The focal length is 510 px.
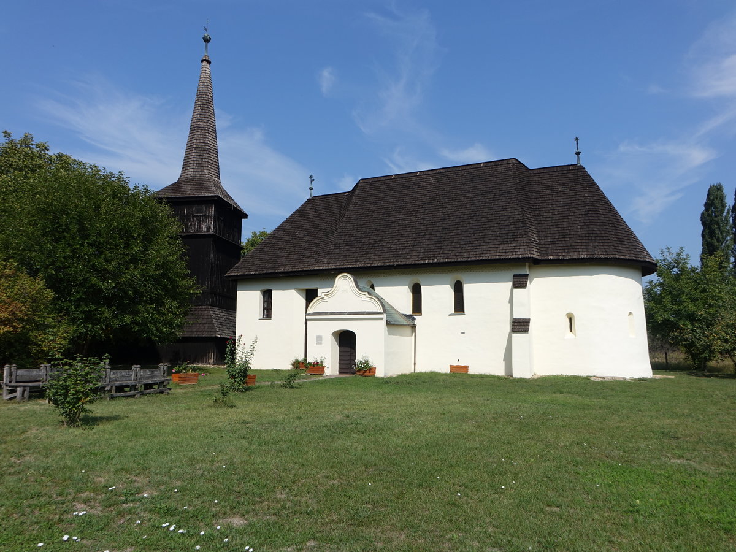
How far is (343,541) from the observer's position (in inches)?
191

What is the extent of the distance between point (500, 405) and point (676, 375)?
15904mm

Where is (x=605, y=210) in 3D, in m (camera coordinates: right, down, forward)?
(10.95, -3.02, 23.56)

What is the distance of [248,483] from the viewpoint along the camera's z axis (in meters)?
6.43

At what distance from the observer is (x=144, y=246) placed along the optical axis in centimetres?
2308

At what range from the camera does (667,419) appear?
11031 mm

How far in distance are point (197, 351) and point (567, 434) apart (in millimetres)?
24590

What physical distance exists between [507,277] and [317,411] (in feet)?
44.6

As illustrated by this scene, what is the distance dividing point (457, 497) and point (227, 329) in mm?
26174

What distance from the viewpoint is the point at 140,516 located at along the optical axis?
5.42 metres

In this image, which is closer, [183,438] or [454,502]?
[454,502]

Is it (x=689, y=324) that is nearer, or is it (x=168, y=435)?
(x=168, y=435)

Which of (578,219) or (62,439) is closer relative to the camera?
(62,439)

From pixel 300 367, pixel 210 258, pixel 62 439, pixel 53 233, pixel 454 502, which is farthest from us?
pixel 210 258

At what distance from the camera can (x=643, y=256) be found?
2236 cm

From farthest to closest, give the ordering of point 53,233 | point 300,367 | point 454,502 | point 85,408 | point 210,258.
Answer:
point 210,258
point 300,367
point 53,233
point 85,408
point 454,502

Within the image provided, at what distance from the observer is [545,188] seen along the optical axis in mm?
25562

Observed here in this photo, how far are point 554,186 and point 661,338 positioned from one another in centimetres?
1352

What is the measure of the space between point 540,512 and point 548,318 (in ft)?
60.0

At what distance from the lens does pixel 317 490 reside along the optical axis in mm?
6199

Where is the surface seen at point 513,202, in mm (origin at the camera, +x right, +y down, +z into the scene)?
(6984, -3514, 24469)

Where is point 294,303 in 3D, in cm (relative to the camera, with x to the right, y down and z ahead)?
(-397, 147, 2744)

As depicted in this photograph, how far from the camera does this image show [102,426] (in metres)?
9.70
